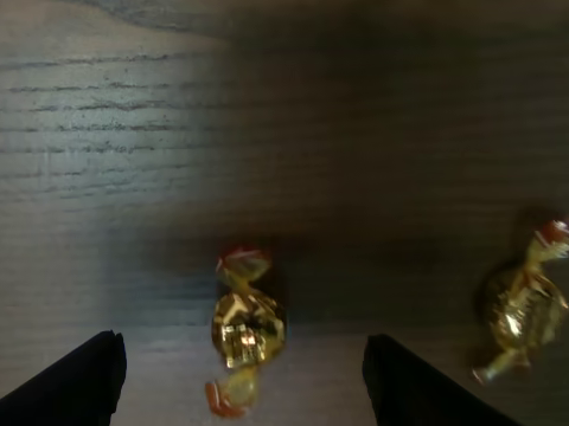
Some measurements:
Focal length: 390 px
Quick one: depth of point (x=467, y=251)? 130 mm
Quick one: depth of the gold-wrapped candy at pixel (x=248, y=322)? 108 mm
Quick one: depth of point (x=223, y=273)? 111 mm
